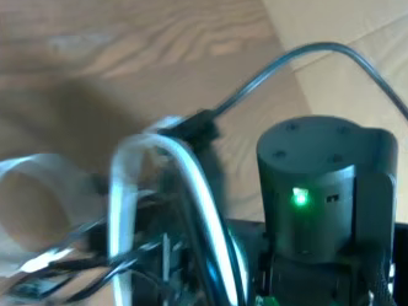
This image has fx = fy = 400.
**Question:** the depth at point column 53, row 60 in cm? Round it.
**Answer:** 41

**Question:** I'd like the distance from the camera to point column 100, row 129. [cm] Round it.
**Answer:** 43

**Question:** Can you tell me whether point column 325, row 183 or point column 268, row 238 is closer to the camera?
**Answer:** point column 325, row 183

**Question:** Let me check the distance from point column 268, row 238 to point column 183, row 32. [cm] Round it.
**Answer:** 44

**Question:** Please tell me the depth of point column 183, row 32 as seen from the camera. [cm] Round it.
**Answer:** 59

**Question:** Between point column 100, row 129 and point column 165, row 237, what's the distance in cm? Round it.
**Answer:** 22

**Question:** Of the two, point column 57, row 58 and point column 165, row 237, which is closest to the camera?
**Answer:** point column 165, row 237

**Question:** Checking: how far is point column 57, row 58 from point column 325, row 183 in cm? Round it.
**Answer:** 33

